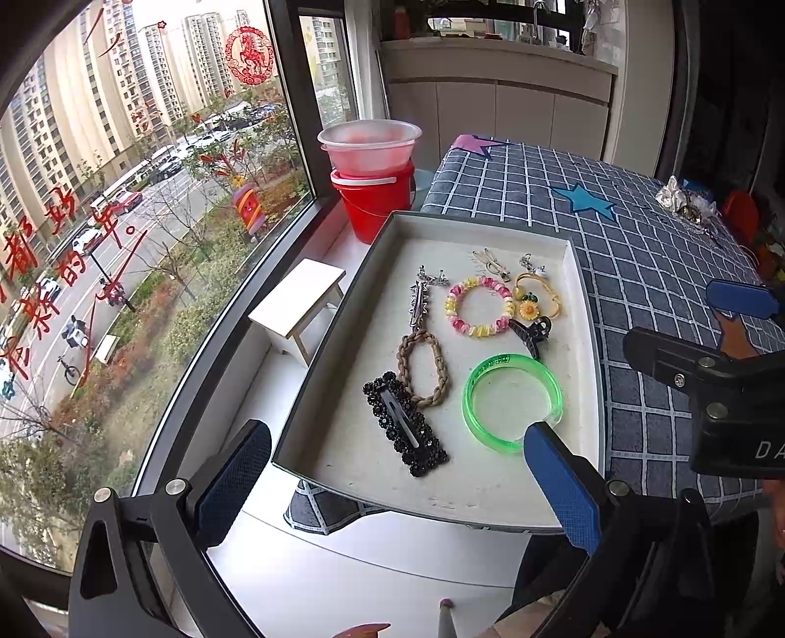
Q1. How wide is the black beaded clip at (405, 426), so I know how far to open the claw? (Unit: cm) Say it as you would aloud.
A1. Three centimetres

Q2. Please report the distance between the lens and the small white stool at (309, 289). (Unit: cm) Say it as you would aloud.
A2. Eighty-six centimetres

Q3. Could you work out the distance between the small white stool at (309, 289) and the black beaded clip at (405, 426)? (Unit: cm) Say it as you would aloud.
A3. Seventy-four centimetres

